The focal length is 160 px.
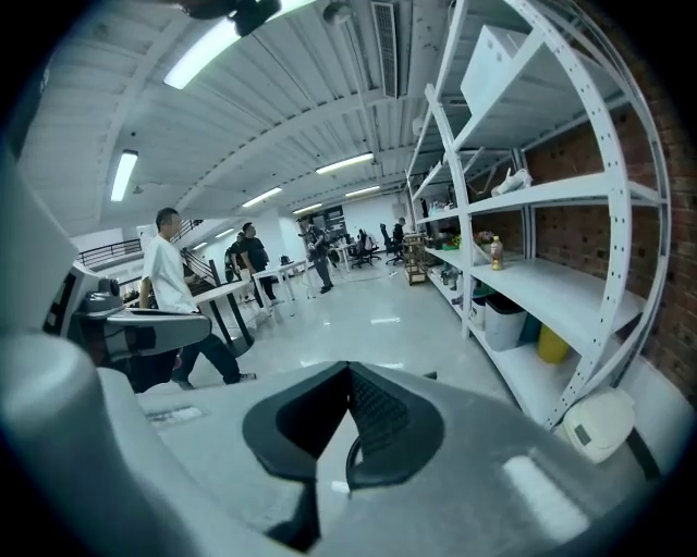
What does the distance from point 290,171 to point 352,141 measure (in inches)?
62.85

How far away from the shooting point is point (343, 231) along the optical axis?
16.312ft

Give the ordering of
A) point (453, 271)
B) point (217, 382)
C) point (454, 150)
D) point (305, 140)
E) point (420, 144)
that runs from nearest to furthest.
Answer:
point (454, 150) → point (217, 382) → point (420, 144) → point (453, 271) → point (305, 140)

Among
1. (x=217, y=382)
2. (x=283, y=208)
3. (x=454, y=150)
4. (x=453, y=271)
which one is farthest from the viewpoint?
(x=283, y=208)

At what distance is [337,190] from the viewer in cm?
488.3

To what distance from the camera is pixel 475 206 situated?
2.525 ft

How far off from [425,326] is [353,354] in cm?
72.8

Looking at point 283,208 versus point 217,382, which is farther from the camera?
point 283,208

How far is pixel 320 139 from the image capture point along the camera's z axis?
98.09 inches

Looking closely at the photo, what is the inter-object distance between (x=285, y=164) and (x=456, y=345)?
165.56 inches

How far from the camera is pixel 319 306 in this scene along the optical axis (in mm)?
2617

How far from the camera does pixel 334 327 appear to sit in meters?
1.85

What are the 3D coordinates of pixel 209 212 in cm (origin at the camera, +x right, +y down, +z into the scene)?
(-392.5, -187.5, 359.3)

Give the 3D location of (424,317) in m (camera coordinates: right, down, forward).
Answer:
(0.785, 0.399, 1.644)

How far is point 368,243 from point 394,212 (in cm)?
126.0

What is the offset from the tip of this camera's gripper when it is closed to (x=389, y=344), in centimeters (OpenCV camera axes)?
(34.7, 51.1, 125.5)

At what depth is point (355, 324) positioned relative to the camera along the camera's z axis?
183.0cm

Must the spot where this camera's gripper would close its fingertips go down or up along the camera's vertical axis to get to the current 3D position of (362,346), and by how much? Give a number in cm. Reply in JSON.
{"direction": "down", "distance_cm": 54.9}

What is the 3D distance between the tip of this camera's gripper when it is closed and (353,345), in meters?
1.47

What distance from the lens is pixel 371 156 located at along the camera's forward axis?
2.81 meters

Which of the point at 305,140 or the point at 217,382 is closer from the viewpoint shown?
the point at 217,382

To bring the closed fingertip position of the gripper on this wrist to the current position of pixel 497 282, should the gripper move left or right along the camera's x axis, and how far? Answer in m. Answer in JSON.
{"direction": "right", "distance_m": 0.779}

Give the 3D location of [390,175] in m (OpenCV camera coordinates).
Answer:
(1.308, -3.398, 4.780)

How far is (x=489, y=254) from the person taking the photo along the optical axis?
119.4 cm

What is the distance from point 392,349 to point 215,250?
617.1 centimetres

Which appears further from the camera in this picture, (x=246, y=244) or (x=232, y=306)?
(x=246, y=244)

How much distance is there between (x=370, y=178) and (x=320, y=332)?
5.01 metres
